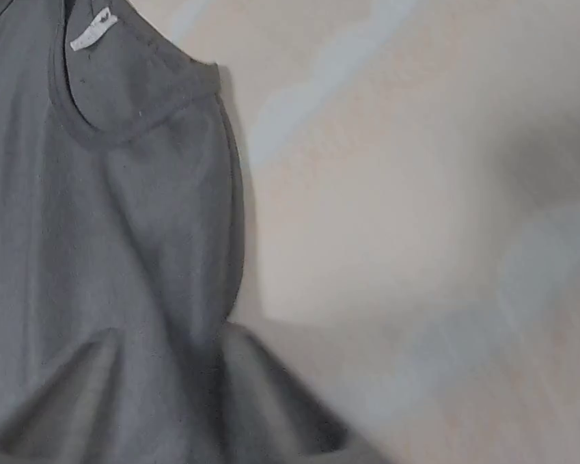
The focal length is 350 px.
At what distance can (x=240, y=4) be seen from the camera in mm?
124

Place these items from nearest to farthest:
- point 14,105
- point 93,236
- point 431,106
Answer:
point 431,106
point 93,236
point 14,105

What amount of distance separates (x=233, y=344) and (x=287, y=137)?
62 mm

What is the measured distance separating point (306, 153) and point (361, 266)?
0.117 feet

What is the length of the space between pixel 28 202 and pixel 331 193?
153 mm

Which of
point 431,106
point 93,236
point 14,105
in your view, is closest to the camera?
point 431,106

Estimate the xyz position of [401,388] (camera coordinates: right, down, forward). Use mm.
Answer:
(28, 37, 88)

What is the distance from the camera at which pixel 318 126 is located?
0.346 feet

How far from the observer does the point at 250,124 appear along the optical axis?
114 millimetres

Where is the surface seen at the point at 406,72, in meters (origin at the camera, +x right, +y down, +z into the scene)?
(0.036, -0.043, 0.097)

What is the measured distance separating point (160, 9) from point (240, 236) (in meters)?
0.123

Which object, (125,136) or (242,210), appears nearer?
(242,210)

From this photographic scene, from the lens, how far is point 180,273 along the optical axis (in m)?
0.110

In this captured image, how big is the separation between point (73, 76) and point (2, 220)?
96mm

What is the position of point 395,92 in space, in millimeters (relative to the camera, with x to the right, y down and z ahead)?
(32, -37, 98)

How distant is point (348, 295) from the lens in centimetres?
9.6

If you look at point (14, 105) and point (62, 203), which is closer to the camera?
point (62, 203)

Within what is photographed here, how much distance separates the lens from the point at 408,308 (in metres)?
0.090

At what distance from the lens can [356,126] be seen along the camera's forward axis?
0.101 meters

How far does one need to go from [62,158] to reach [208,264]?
103 mm

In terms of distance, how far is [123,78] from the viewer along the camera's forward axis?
0.139 m

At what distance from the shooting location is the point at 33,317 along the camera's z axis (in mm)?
130
